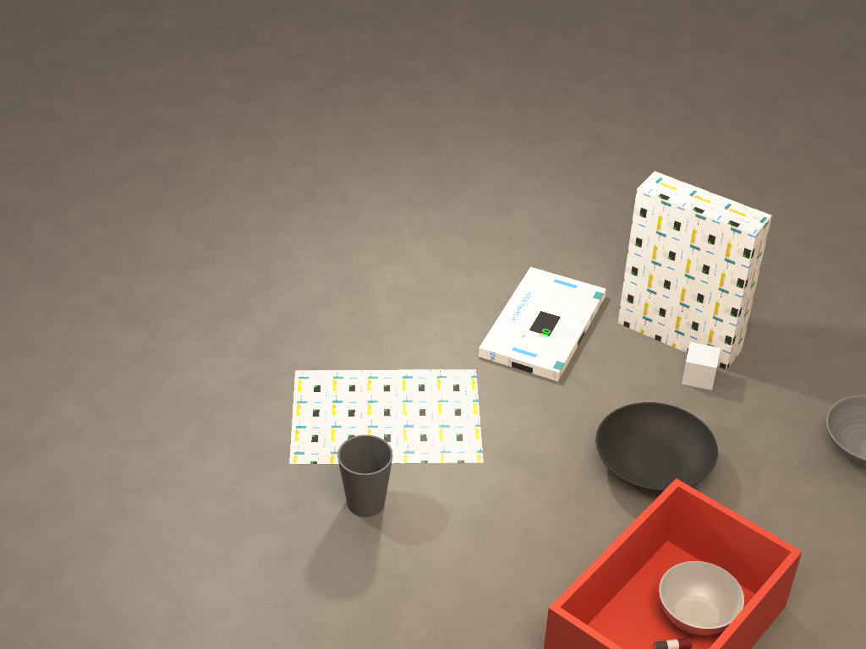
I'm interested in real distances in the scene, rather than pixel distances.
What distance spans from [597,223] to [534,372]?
1.441 feet

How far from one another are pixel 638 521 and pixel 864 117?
4.500 feet

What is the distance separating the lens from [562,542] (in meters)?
2.042

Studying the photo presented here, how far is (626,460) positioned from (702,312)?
0.298 meters

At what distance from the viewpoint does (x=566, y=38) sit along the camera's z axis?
3.144 m

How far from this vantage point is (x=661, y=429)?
7.228 ft

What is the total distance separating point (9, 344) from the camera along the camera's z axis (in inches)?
92.04

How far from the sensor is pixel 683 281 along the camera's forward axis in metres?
2.275

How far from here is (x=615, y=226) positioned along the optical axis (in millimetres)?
2619

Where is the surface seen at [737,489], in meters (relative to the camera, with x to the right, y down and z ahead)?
(0.460, 0.250, 2.127)

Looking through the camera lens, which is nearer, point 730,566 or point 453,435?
point 730,566

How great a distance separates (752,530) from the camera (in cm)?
191.2

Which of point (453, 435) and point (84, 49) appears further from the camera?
point (84, 49)

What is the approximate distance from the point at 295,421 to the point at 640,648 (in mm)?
655

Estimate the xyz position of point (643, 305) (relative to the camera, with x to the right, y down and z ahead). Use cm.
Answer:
(35.2, -3.2, 235.4)

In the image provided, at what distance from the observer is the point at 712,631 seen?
187.7 centimetres

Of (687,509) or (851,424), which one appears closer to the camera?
(687,509)
